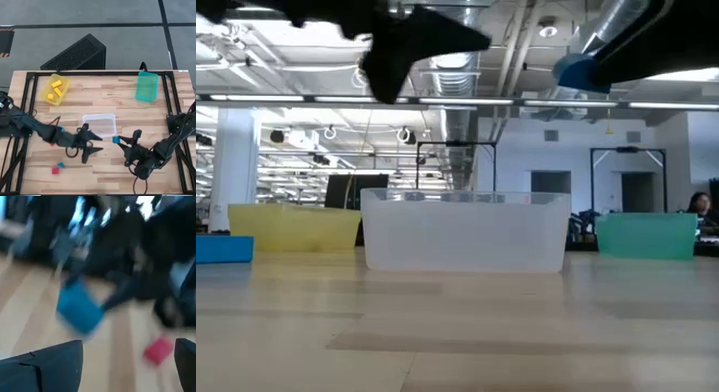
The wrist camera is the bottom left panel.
the red block seen at column 158, row 350 aperture needed: 3 cm
the blue block seen at column 81, row 307 distance to camera: 16 cm
